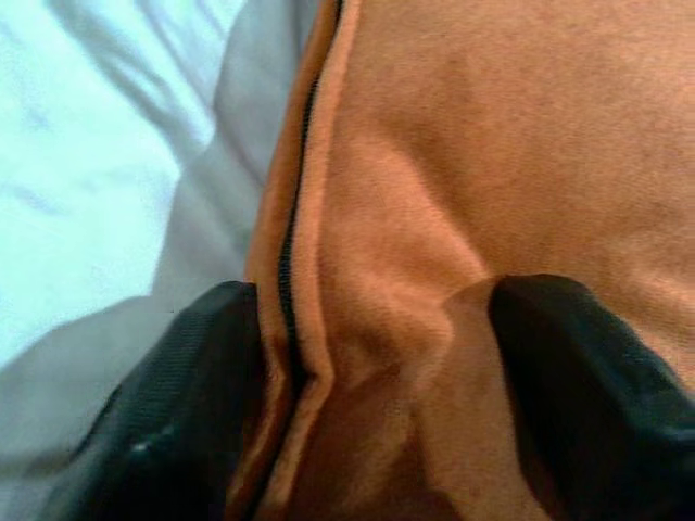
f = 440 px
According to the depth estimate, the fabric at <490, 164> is 98 millimeters from the camera.
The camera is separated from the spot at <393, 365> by 88 millimeters.
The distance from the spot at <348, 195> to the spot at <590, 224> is 54 millimeters.
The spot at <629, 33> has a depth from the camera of 101 millimeters.
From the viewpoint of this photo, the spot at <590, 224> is 97 millimeters away.
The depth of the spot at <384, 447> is 83 millimeters.
